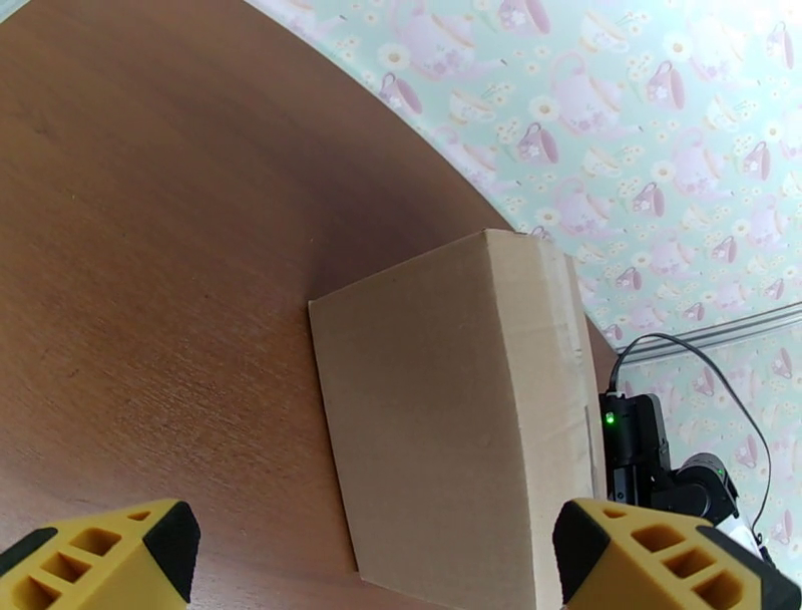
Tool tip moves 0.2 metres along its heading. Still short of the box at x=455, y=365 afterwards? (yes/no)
No.
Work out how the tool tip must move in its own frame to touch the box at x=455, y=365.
0.040 metres to the right; 0.045 metres down; 0.132 metres forward.
